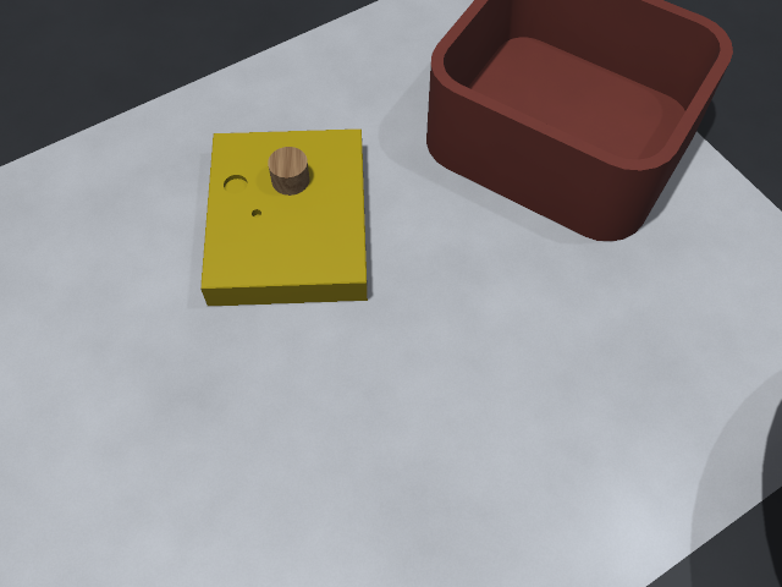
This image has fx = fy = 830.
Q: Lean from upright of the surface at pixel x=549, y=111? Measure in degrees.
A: 90°
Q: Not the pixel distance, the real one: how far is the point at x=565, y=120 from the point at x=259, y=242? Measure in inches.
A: 7 inches
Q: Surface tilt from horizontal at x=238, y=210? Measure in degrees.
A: 0°
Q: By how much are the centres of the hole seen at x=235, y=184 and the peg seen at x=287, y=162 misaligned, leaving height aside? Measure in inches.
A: 1 inch
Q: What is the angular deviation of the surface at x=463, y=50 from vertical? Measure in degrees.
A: 0°
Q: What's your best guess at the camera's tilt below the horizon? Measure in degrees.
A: 60°
